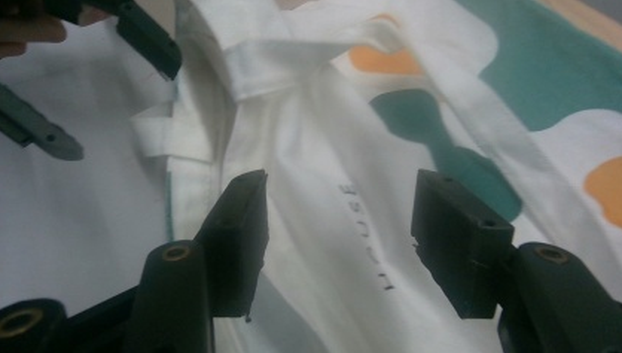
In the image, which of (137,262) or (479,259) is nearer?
(479,259)

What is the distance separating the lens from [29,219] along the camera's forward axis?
198mm

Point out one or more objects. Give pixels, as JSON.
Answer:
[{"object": "bag", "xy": [365, 234]}]

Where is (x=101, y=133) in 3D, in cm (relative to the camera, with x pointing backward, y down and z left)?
(-23.3, -3.1, 15.1)

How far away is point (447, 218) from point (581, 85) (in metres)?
0.20

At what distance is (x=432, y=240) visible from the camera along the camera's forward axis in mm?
88

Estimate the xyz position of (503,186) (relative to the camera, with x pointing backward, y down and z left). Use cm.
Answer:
(-18.2, 0.6, -10.9)

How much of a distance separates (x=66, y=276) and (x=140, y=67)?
0.17 meters

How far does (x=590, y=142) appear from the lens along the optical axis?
20.2cm

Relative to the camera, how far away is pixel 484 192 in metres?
0.18

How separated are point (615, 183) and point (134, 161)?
0.993 feet

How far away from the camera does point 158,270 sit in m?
0.06

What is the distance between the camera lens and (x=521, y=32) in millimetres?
232

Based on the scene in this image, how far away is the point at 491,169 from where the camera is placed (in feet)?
0.61

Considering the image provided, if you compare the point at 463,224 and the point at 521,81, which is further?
the point at 521,81

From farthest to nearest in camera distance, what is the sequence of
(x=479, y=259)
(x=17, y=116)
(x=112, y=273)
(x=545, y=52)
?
(x=545, y=52), (x=112, y=273), (x=17, y=116), (x=479, y=259)

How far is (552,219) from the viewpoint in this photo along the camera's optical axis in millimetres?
175

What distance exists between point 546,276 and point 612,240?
0.17 m
